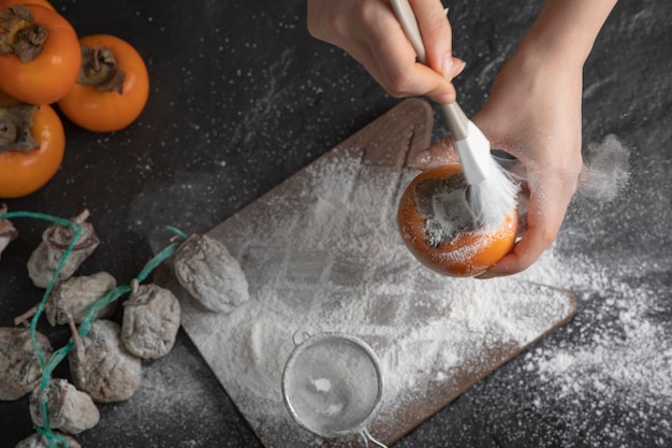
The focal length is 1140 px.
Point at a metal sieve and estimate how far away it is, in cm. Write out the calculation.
Pixel: (332, 385)
Edges: (313, 335), (367, 445)
Size in pixels = √((367 − 313)² + (445 − 335)²) = 123 px
Actual size ≈ 8.3 cm
Distance from the camera = focal length × actual size / size in pixels = 1140 × 8.3 / 123 = 76.9 cm
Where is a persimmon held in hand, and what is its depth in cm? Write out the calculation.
Pixel: (450, 226)
Edges: (407, 187), (494, 263)
Size in pixels = √((494 − 407)² + (263 − 187)²) = 116 px
Actual size ≈ 7.0 cm
Distance from the camera = focal length × actual size / size in pixels = 1140 × 7.0 / 116 = 68.8 cm
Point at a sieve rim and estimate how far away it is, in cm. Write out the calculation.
Pixel: (327, 340)
Edges: (325, 332), (338, 437)
Size in pixels = √((338 − 325)² + (437 − 332)²) = 106 px
Actual size ≈ 7.2 cm
Distance from the camera = focal length × actual size / size in pixels = 1140 × 7.2 / 106 = 77.4 cm
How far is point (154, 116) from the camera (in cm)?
86.4
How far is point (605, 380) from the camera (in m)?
0.807
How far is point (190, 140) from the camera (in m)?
0.858
